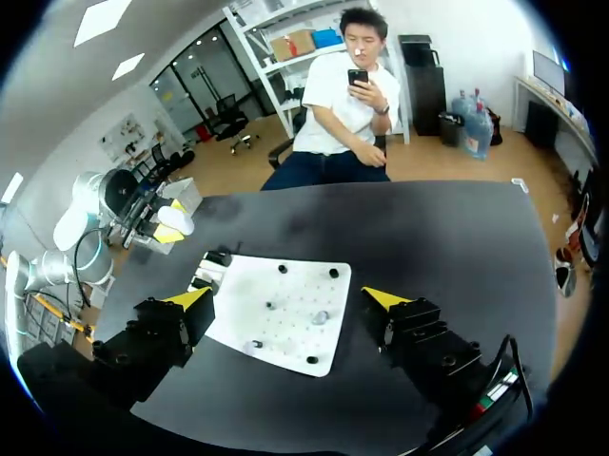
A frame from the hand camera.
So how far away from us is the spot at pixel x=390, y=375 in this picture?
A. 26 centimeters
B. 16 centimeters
B.

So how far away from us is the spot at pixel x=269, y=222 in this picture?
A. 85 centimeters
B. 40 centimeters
B.

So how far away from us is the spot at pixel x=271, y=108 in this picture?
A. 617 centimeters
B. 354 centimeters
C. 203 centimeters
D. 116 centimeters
B.

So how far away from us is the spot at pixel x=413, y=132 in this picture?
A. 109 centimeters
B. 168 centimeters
B.

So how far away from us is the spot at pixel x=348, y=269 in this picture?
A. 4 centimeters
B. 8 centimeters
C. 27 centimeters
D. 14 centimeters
C.

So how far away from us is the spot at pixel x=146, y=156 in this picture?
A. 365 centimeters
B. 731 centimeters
A.

